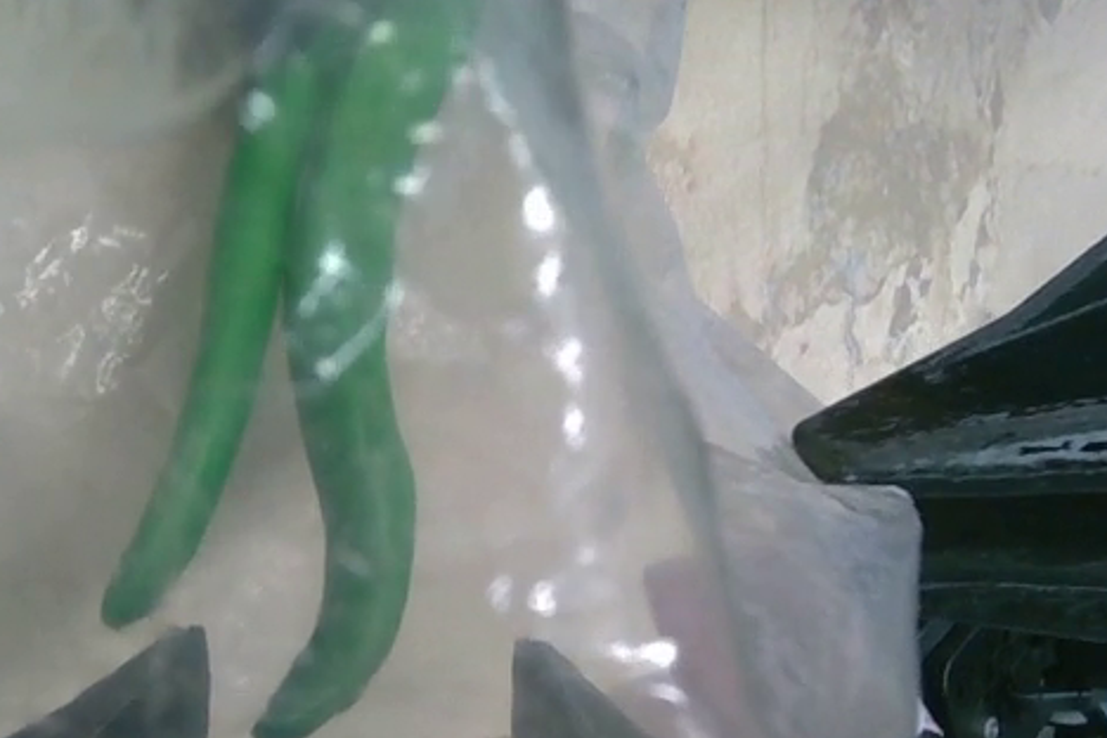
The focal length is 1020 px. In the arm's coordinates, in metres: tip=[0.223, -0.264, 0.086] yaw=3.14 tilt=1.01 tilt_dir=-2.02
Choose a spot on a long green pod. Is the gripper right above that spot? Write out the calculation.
Long green pod: at (405, 65)
Spot straight below the gripper: (159, 614)
Offset right in the picture ≈ 0.052 m
Offset up in the picture ≈ 0.125 m
Picture right, in the arm's axes = (cos(yaw), sin(yaw)) = (cos(3.14), sin(3.14)) = (-1.000, 0.002)
Picture up, in the arm's axes = (-sin(yaw), cos(yaw)) = (-0.002, -1.000)
Move = offset right × picture right + offset up × picture up = 0.052 × (-1.000, 0.002) + 0.125 × (-0.002, -1.000) = (-0.052, -0.125) m
Goal = tip + move = (0.223, -0.264) + (-0.052, -0.125) = (0.171, -0.389) m
Length of the move = √((-0.052)² + (-0.125)²) = 0.135 m
Lined up (within 0.02 m)? 0.135 ≥ 0.02, so no
